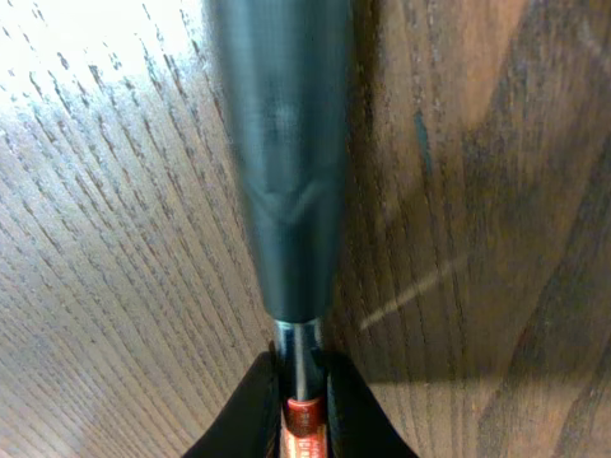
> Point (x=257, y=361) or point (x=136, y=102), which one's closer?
Closer: point (x=136, y=102)
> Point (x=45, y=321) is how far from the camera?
Around 9.9 cm.
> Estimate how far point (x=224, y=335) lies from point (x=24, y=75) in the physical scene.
Looks like 6.2 cm.
